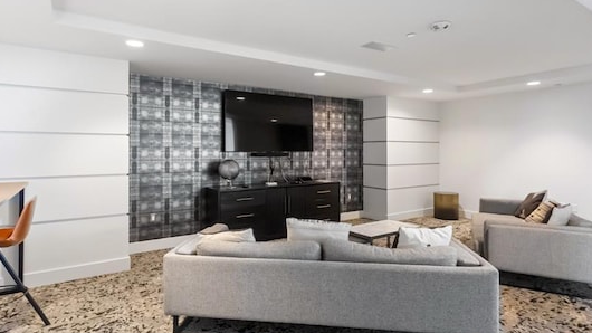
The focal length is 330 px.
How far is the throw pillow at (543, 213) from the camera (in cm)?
359.8
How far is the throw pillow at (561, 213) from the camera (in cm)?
332.8
